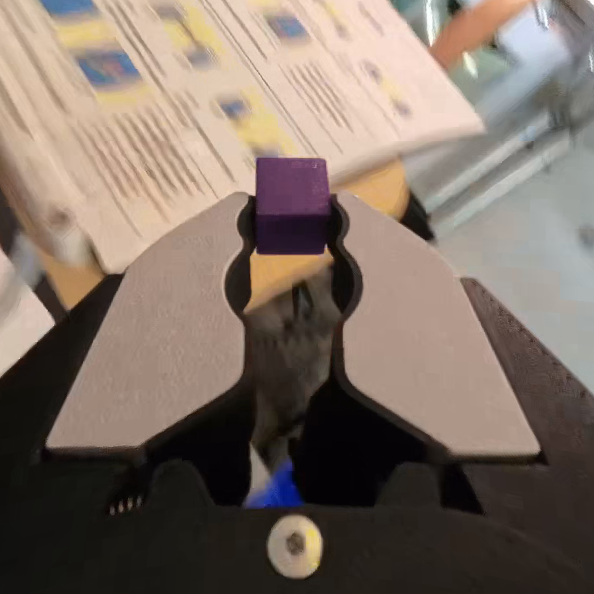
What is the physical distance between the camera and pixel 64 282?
8.70 inches

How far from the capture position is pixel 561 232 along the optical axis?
4.03 metres

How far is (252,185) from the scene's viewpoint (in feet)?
0.88

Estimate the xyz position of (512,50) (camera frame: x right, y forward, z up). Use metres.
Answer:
(1.737, 3.400, 2.009)

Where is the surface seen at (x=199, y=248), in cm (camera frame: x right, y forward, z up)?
(-2.2, 10.1, 1.2)

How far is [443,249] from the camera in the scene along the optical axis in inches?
169.22

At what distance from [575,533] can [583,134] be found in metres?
4.38

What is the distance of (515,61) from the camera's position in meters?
3.44

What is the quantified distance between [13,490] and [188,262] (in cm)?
4.9

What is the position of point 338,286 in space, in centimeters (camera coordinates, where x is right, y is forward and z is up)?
(1.0, 10.6, 0.4)

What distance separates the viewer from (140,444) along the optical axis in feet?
0.22

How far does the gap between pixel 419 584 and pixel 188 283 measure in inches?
2.44

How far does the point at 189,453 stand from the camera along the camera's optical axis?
0.07 metres

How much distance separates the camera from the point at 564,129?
3819 mm

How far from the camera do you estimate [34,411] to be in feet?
0.23
